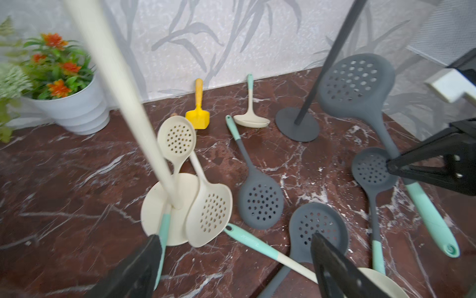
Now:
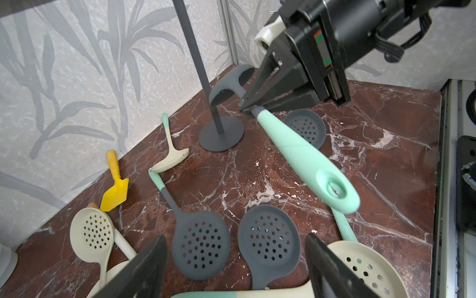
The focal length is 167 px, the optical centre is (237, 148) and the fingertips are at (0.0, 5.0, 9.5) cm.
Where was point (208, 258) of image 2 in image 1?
[263, 215]
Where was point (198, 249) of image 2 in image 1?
[260, 204]
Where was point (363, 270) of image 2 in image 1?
out of view
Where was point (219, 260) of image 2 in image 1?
[270, 221]
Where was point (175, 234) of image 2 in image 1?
[248, 182]
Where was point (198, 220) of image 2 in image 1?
[268, 183]
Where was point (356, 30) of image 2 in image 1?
out of view
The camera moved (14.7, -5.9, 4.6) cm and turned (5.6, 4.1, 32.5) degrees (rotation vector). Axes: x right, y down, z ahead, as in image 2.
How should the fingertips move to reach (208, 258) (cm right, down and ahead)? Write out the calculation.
In image 1: (263, 215)
Lens distortion: small
With the camera's turn undone = (263, 215) rotated by (-5.6, -4.1, -32.5) degrees = (289, 210)
Disparity in x = 289 - 208 = 81 px
Pixels from centre = 289 - 237 = 52 px
Depth = (focal length × move right - pixels from centre × move ahead) / disparity = (167 × 14.7 - 52 × 4.6) / 81 = (2454.9 - 239.2) / 81 = 2215.7 / 81 = 27.4 cm
Right of the camera ≈ -4.6 cm
Down from the camera ≈ 17.0 cm
From the fingertips = (right, down, depth) - fingertips = (-4.6, 17.0, 27.4) - (0.0, 5.0, 9.5) = (-4.6, 12.0, 17.9) cm
Would the fingertips close on that exact spot? no
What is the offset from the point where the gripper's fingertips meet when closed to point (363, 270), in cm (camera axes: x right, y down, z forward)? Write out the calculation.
In image 1: out of view, so can't triangulate
Depth ≈ 22.8 cm
Right of the camera ≈ 17.4 cm
Down from the camera ≈ 15.6 cm
From the fingertips = (right, down, depth) - fingertips = (17.4, 15.6, 22.8) - (0.0, 5.0, 9.5) = (17.4, 10.6, 13.3) cm
Would the fingertips close on that exact spot? no
